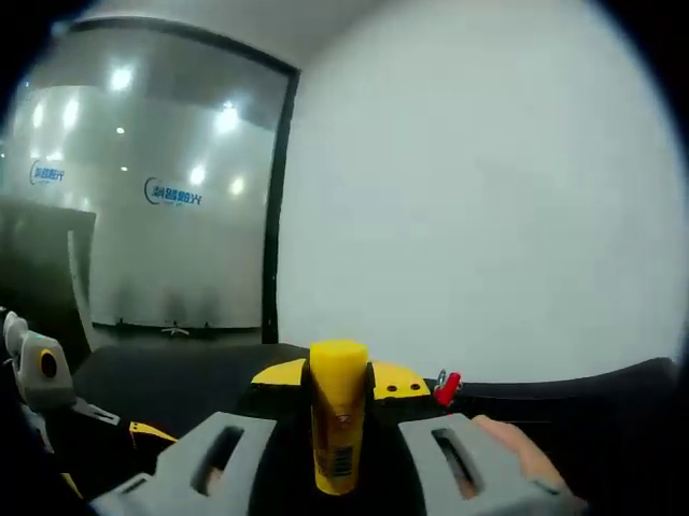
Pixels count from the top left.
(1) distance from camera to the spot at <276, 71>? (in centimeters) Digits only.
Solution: 102.3
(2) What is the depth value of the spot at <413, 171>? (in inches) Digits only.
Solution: 20.2
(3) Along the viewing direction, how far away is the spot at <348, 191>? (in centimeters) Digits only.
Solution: 66.7
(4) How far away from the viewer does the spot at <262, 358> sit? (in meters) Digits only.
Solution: 0.576
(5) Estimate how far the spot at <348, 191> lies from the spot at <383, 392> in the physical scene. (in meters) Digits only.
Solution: 0.641
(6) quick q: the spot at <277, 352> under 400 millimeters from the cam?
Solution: no
